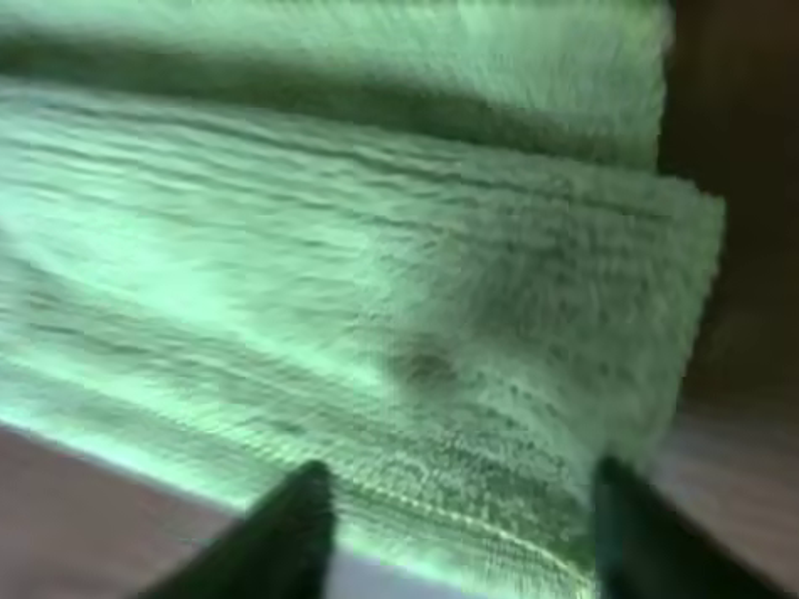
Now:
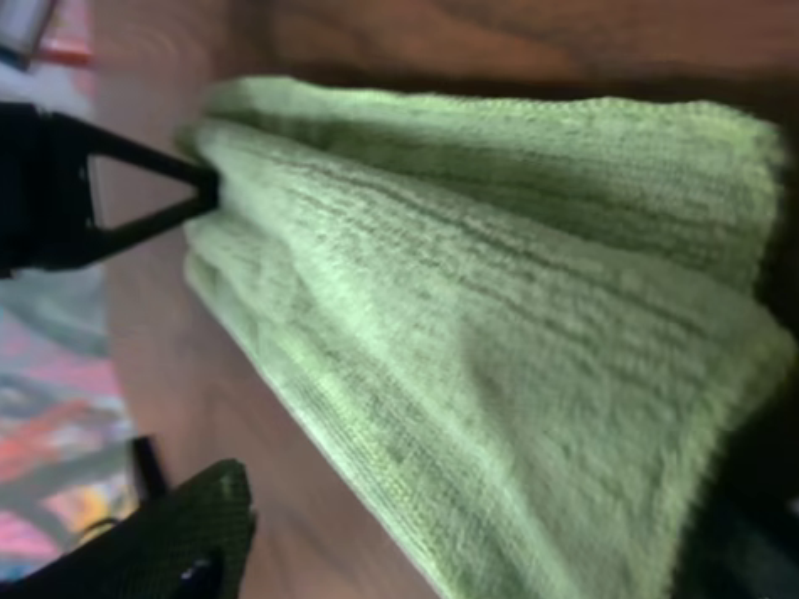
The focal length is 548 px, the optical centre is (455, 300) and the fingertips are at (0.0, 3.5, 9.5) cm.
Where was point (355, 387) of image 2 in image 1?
[194, 374]
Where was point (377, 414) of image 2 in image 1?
[242, 393]
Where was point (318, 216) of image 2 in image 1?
[77, 170]
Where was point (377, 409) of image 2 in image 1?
[239, 388]
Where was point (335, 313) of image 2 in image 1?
[118, 297]
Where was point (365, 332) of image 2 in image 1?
[203, 305]
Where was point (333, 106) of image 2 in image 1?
[29, 15]
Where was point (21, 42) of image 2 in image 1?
out of view
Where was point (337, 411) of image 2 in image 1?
[160, 413]
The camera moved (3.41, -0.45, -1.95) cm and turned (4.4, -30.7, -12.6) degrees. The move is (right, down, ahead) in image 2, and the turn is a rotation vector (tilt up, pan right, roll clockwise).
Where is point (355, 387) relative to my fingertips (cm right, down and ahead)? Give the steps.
Match in image 1: (194, 374)
Lens distortion: small
With the camera's turn undone = (194, 374) rotated by (-4.4, 30.7, 12.6) degrees = (489, 386)
Disparity in x = 489 − 355 = 134 px
Pixels from centre = 489 − 455 = 34 px
Depth = (focal length × move right − pixels from centre × move ahead) ÷ disparity = (548 × 3.41 − 34 × (-1.95)) ÷ 134 = (1868.68 − (-66.3)) ÷ 134 = 1934.98 ÷ 134 = 14.4 cm
Right of the camera = (x − centre x) × depth ÷ focal length = (355 − 455) × 14.4 ÷ 548 = -2.6 cm
Down from the camera = (y − centre y) × depth ÷ focal length = (387 − 300) × 14.4 ÷ 548 = 2.3 cm
From the fingertips = (right, down, depth) − fingertips = (-2.6, 2.3, 14.4) − (0.0, 3.5, 9.5) = (-2.6, -1.2, 4.9) cm
Between the fingers? no
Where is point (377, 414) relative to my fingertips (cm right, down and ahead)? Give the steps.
Match in image 1: (242, 393)
Lens distortion: small
With the camera's turn undone = (242, 393) rotated by (-4.4, 30.7, 12.6) degrees = (524, 415)
Disparity in x = 524 − 377 = 147 px
Pixels from centre = 524 − 455 = 69 px
Depth = (focal length × move right − pixels from centre × move ahead) ÷ disparity = (548 × 3.41 − 69 × (-1.95)) ÷ 147 = (1868.68 − (-134.55)) ÷ 147 = 2003.23 ÷ 147 = 13.6 cm
Right of the camera = (x − centre x) × depth ÷ focal length = (377 − 455) × 13.6 ÷ 548 = -1.9 cm
Down from the camera = (y − centre y) × depth ÷ focal length = (414 − 300) × 13.6 ÷ 548 = 2.8 cm
From the fingertips = (right, down, depth) − fingertips = (-1.9, 2.8, 13.6) − (0.0, 3.5, 9.5) = (-1.9, -0.7, 4.1) cm
Between the fingers? no
